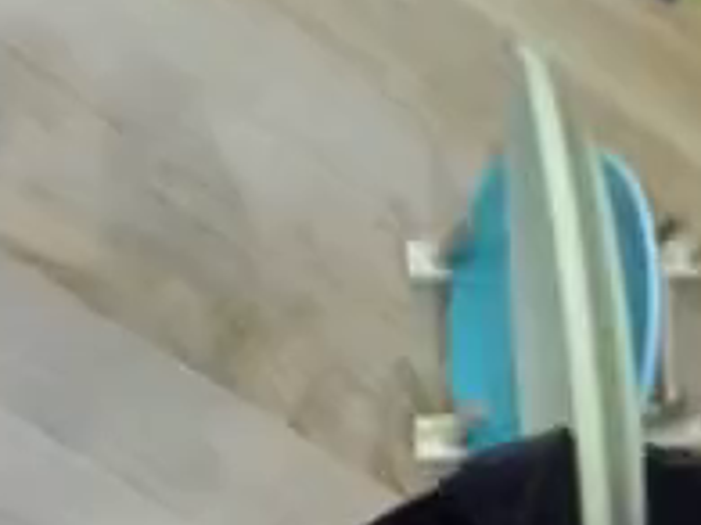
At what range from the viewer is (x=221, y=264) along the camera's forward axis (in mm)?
503

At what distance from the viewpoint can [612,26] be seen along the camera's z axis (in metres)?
0.547

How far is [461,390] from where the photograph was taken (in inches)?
18.87

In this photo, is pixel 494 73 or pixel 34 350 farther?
pixel 494 73

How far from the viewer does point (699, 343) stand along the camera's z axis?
1.686 ft

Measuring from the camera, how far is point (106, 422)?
48.4 cm

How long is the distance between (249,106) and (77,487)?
0.509 ft

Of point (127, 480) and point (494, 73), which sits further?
point (494, 73)

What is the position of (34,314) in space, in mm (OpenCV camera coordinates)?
(-108, 20, 492)

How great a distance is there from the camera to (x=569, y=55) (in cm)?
54.1

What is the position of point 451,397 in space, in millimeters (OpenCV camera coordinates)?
(38, 51, 495)

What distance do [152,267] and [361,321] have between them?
7.7 centimetres

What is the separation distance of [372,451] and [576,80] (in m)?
0.174

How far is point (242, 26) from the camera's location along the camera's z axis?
529 mm

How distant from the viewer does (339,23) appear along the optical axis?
534mm

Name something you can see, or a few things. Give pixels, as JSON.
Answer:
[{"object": "cream plate", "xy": [576, 293]}]
